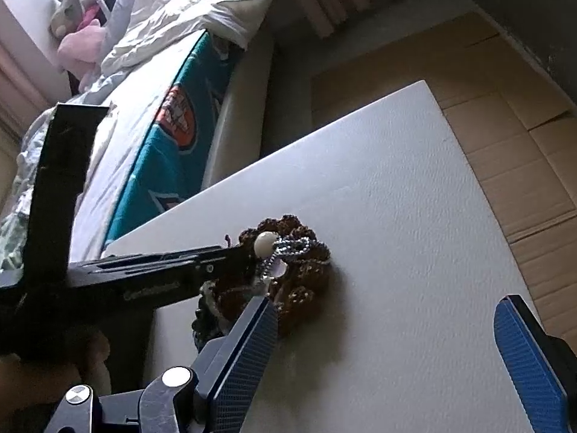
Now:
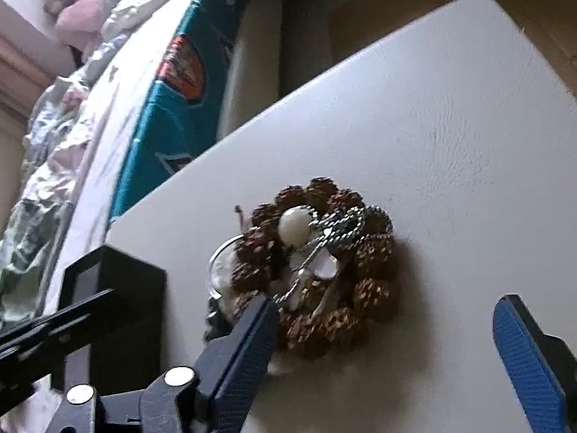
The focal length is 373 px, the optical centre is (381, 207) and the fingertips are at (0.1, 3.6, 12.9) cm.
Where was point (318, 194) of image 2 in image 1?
[285, 226]
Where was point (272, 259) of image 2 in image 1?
[248, 269]
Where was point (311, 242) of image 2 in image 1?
[272, 255]
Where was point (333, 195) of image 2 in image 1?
[294, 229]
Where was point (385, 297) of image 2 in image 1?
[309, 299]
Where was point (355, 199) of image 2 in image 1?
[309, 234]
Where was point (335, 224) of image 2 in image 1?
[288, 242]
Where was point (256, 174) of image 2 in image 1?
[238, 216]
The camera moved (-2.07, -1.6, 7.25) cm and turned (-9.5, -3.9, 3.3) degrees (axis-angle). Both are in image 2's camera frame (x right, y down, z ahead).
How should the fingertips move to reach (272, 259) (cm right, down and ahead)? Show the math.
Match in image 1: (248, 269)
Lens distortion: too large to triangulate
Depth ~ 17.3 cm
Right of the camera ~ -5.3 cm
Down from the camera ~ 2.5 cm
From the fingertips = (right, down, depth) - fingertips = (-5.3, 2.5, 17.3) - (0.1, 3.6, 12.9) = (-5.4, -1.1, 4.4) cm
Is that point where the fingertips would close? no
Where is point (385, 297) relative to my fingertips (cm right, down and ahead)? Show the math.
Match in image 1: (309, 299)
Lens distortion: small
Corrected for the turn = (309, 299) rotated by (9.5, 3.9, -3.3) degrees = (340, 238)
Disparity in y = 238 - 297 = -59 px
Pixels from centre = 238 - 207 = 31 px
Depth = (focal length * move down - pixels from centre * move ahead) / disparity = (373 * (-1.6) - 31 * 7.25) / (-59) = (-596.8 - 224.75) / (-59) = -821.55 / (-59) = 13.9 cm
Right of the camera = (x - centre x) * depth / focal length = (385 - 381) * 13.9 / 373 = 0.1 cm
Down from the camera = (y - centre y) * depth / focal length = (297 - 207) * 13.9 / 373 = 3.4 cm
From the fingertips = (right, down, depth) - fingertips = (0.1, 3.4, 13.9) - (0.1, 3.6, 12.9) = (0.0, -0.2, 1.0) cm
Is that point where the fingertips would close? maybe
